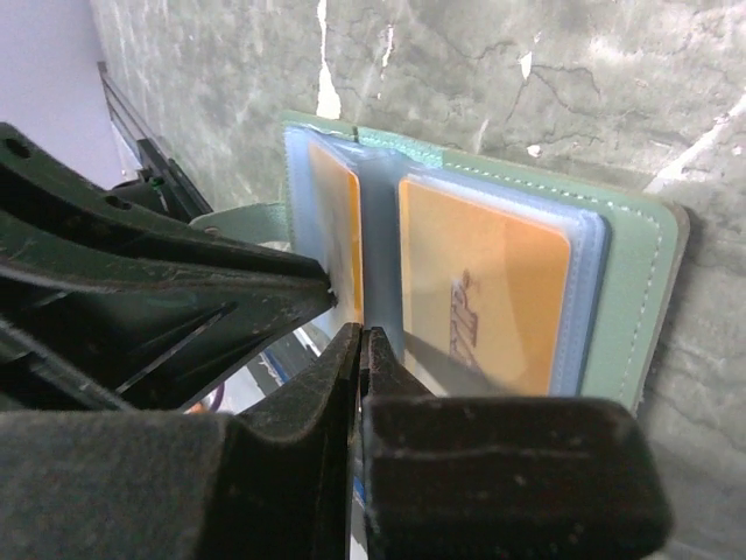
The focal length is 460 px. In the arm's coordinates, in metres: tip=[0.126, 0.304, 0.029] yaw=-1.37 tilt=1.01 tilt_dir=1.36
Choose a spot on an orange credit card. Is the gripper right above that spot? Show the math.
Orange credit card: pixel (485, 268)
Spot straight below the gripper: (395, 319)
Error right in the picture ≈ 0.036 m
Error up in the picture ≈ 0.037 m
Picture right, in the arm's axes = (cos(yaw), sin(yaw)) = (cos(-1.37), sin(-1.37)) = (0.199, -0.980)
Picture up, in the arm's axes = (-sin(yaw), cos(yaw)) = (0.980, 0.199)
Move = error right × picture right + error up × picture up = 0.036 × (0.199, -0.980) + 0.037 × (0.980, 0.199) = (0.043, -0.028) m
Goal = tip + move = (0.126, 0.304) + (0.043, -0.028) = (0.169, 0.276) m
Length of the move = √(0.043² + (-0.028)²) = 0.051 m
Lined up (within 0.02 m)? 0.051 ≥ 0.02, so no
